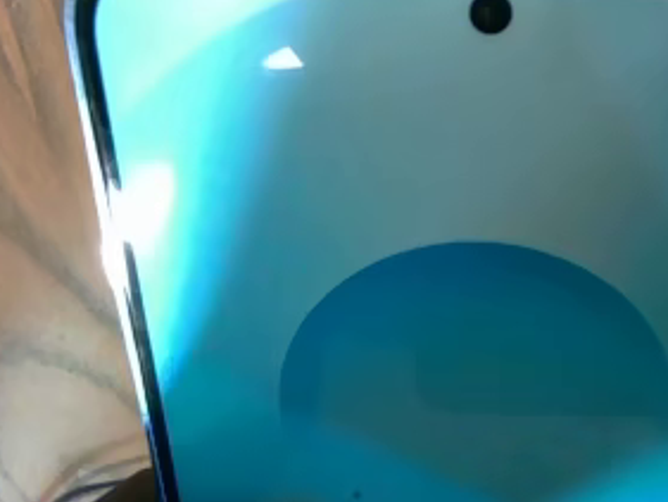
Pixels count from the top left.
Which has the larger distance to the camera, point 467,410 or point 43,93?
point 43,93
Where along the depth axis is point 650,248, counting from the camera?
roughly 68 mm
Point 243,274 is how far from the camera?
roughly 77 mm
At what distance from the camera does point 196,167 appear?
roughly 73 mm
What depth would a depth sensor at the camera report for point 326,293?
roughly 77 mm
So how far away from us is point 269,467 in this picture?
roughly 87 mm
